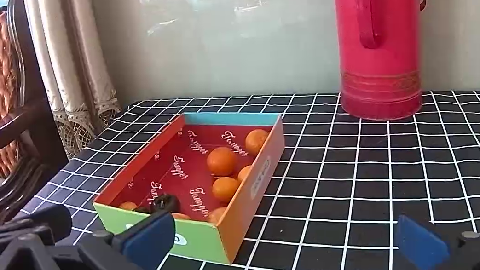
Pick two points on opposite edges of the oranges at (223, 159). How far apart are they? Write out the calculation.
True span ≈ 4.1 cm
Edges: (211, 173), (232, 151)
Apparent span = √((232 - 211)² + (173 - 151)²) = 30 px
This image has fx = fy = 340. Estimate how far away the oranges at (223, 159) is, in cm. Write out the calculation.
Distance = focal length · true span / apparent span = 340 · 4.1 / 30 = 46.5 cm
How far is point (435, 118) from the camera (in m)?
0.535
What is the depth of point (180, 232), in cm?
31.0
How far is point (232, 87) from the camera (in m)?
0.754
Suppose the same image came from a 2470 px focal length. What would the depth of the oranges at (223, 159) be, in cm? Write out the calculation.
Distance = focal length · true span / apparent span = 2470 · 4.1 / 30 = 337.6 cm
